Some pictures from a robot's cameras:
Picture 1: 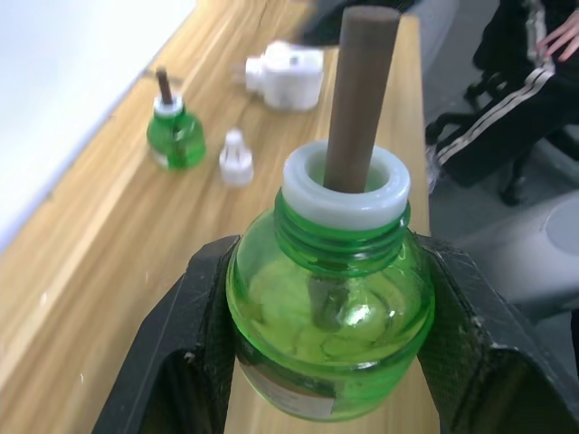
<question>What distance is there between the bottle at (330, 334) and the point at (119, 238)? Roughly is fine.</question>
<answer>10 inches</answer>
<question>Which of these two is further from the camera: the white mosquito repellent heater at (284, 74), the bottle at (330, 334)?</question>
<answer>the white mosquito repellent heater</answer>
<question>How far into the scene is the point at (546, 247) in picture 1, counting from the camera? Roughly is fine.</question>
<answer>11 inches</answer>
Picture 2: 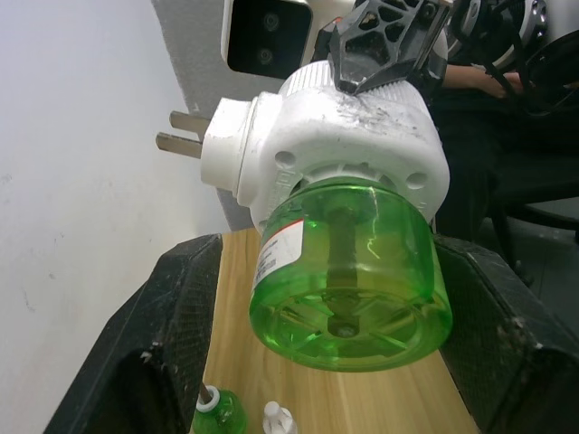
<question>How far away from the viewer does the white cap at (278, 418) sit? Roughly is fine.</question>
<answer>11 inches</answer>
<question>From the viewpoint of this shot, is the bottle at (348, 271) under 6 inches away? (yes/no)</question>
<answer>yes</answer>
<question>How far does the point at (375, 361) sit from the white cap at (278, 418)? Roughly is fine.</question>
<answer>10 inches</answer>
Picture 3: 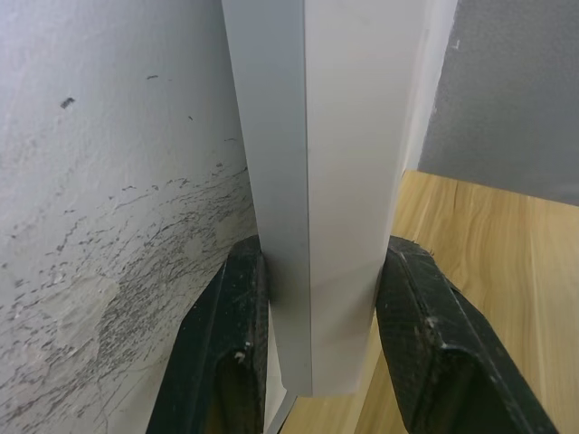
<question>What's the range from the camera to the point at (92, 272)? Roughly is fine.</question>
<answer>3 inches</answer>
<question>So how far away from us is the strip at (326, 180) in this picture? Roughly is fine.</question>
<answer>3 inches</answer>
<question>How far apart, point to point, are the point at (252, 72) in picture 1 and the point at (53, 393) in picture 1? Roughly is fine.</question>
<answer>11 inches</answer>
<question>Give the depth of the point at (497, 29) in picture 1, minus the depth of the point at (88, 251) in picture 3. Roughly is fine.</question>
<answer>32 inches</answer>
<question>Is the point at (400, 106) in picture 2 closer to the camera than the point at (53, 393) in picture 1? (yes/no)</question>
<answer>yes</answer>
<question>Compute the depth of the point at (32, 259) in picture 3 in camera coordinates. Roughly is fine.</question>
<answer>3 inches</answer>
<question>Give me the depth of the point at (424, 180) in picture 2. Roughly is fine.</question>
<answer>4 inches</answer>
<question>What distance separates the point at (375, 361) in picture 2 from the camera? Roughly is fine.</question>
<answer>3 inches</answer>
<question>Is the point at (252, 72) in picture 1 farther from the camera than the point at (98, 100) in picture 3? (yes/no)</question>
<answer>yes</answer>
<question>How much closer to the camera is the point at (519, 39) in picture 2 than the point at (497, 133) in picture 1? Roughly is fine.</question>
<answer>25 inches</answer>
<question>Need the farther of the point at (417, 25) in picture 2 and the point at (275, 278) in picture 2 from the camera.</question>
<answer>the point at (417, 25) in picture 2</answer>
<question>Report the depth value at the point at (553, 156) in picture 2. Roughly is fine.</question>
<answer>34 inches</answer>
